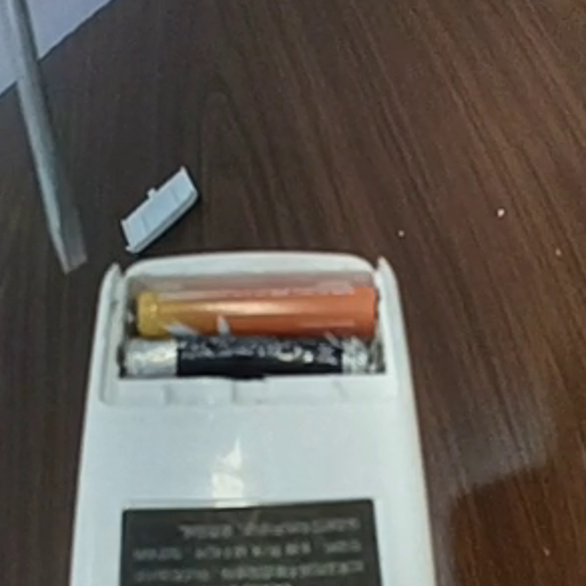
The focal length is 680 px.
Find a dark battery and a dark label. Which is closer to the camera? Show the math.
Dark battery: pixel (225, 356), depth ≈ 11.4 cm
Dark label: pixel (265, 560), depth ≈ 9.2 cm
Comparison: 9.2 < 11.4
Answer: dark label
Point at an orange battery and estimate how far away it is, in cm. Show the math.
Location: (316, 310)
Edges: (137, 309), (376, 311)
Size in pixels = sqrt((376 - 137)^2 + (311 - 309)^2) = 239 px
Physical size ≈ 4.3 cm
Depth = focal length * physical size / size in pixels = 680 * 4.3 / 239 = 12.2 cm
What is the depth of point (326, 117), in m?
0.323
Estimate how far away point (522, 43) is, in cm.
26.7
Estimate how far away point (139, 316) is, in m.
0.119
